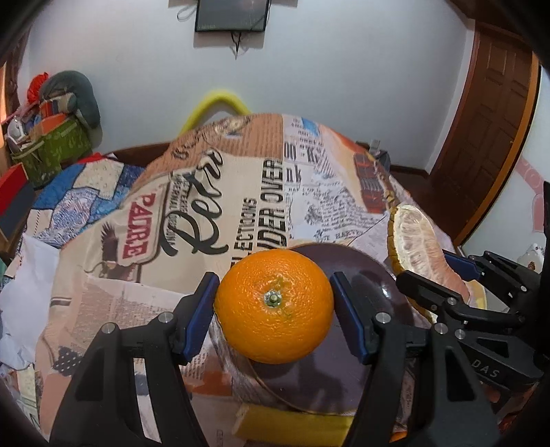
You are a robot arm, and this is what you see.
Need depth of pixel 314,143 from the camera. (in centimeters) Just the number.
51.4

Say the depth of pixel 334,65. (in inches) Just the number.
42.2

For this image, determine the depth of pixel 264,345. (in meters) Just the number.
0.080

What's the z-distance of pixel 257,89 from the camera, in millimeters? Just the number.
1138

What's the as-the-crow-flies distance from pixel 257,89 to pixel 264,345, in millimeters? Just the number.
1379

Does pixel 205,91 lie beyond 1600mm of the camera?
No.

